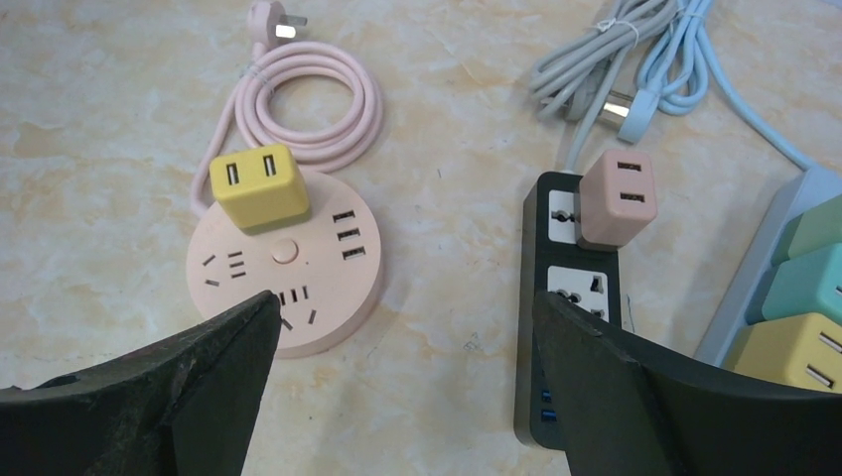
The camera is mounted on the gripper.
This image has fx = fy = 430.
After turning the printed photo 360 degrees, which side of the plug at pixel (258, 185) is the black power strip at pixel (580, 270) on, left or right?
Right.

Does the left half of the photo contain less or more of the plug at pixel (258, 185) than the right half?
More.

